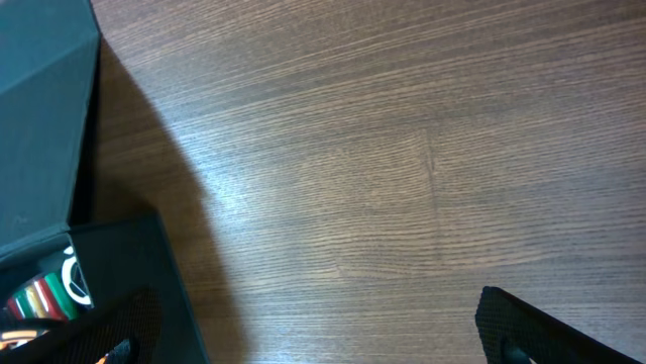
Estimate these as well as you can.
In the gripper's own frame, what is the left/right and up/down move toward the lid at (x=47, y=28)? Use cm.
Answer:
left: 25.4 centimetres, up: 7.4 centimetres
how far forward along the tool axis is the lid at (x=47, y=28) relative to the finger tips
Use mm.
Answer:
258 millimetres
